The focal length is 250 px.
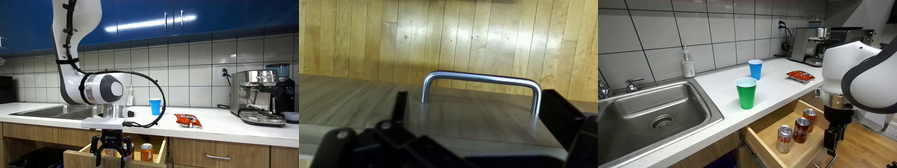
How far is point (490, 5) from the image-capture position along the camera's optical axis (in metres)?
0.916

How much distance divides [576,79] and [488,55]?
1.146 feet

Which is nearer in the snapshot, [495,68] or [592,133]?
[592,133]

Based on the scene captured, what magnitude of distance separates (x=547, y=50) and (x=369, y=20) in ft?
2.230

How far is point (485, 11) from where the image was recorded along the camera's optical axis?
917 millimetres

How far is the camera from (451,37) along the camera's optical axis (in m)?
0.923

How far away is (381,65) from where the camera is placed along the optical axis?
92.0 cm

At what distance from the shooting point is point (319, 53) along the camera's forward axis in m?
0.895

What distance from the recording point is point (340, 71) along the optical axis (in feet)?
2.986

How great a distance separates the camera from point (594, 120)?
12.5 centimetres

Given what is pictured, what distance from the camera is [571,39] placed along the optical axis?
95.8 cm

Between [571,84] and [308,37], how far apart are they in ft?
3.338

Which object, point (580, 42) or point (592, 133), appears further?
point (580, 42)

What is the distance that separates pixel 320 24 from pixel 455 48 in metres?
0.514

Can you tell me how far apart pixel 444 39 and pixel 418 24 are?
0.113 metres

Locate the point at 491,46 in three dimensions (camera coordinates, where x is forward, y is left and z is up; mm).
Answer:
(939, -160, 144)

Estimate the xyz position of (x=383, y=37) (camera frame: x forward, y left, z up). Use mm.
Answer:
(904, 245, 175)

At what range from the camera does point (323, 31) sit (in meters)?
0.884

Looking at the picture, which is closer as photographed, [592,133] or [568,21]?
[592,133]

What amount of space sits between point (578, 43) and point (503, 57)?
0.934ft

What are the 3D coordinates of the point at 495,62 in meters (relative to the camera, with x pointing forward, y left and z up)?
(0.950, -0.175, 0.083)
